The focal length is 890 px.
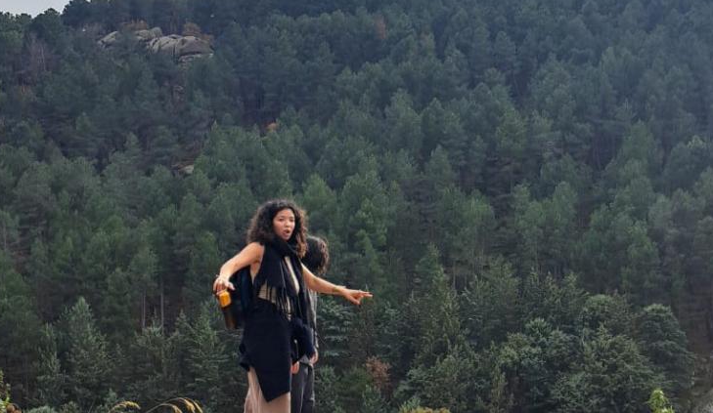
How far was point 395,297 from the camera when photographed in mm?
50989

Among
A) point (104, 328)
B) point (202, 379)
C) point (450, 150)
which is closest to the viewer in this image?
point (202, 379)

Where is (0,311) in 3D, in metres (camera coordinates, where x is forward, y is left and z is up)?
(46.79, 18.25, -5.45)

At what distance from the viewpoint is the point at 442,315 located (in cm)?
4586

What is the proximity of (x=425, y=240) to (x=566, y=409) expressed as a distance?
19.0 meters

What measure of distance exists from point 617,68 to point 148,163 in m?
41.3

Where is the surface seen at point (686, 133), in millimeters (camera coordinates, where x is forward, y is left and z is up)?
(66836, -25148, 5617)

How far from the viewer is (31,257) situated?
5334cm

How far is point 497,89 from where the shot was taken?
254 ft

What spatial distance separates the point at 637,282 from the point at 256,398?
153ft

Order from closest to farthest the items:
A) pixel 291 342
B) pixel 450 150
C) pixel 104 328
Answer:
pixel 291 342, pixel 104 328, pixel 450 150

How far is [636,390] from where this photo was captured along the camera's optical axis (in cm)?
3934

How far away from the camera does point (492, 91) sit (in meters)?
78.1

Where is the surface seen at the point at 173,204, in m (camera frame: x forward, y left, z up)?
(60.05, 12.11, 0.11)

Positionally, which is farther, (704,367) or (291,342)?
(704,367)

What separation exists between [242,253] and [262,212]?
0.91 ft

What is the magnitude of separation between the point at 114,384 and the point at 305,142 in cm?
3252

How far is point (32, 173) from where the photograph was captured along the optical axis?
2497 inches

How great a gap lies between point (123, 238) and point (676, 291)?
105 feet

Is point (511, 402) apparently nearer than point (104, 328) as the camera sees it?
Yes

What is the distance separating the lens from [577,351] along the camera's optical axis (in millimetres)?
43673

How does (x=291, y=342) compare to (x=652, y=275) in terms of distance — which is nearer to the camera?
(x=291, y=342)

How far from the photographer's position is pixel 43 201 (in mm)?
61835
